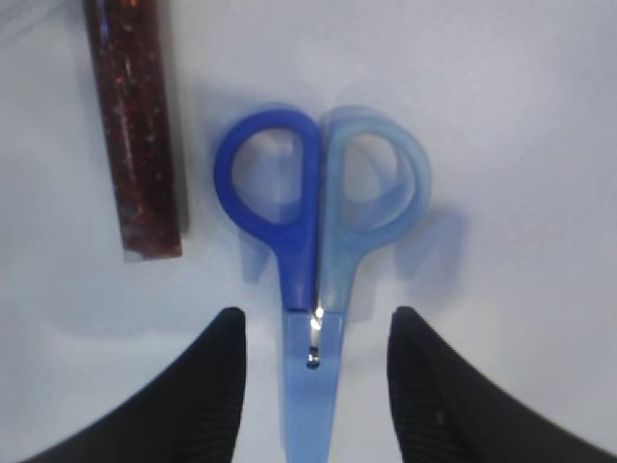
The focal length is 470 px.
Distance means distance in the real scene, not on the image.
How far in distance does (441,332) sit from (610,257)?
5.0 centimetres

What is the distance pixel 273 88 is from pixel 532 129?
0.063 m

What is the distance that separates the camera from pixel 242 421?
0.157m

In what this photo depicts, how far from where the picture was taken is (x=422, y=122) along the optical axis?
0.114 m

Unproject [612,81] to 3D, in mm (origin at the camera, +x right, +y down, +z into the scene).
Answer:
(70, -31, 110)

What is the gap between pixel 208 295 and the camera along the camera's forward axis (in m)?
0.135

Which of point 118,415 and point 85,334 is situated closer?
point 118,415

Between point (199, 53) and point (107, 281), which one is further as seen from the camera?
point (107, 281)

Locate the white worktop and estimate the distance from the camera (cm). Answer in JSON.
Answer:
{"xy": [521, 117], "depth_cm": 11.4}

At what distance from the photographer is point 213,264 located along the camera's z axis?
5.15 inches

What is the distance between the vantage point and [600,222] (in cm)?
12.6

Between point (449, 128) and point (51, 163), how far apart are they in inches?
3.84

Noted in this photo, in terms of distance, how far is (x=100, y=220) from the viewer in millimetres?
124

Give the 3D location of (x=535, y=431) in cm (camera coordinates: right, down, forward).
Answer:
(3.3, 3.1, 6.9)

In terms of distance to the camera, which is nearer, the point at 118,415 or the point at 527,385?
the point at 118,415

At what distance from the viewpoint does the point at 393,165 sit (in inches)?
4.68

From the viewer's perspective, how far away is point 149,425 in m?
0.070

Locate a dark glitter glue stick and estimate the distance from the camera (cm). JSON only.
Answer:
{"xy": [135, 124], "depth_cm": 10.4}

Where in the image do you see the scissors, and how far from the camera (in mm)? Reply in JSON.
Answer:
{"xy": [317, 279], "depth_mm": 126}

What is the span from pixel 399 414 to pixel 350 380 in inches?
1.70
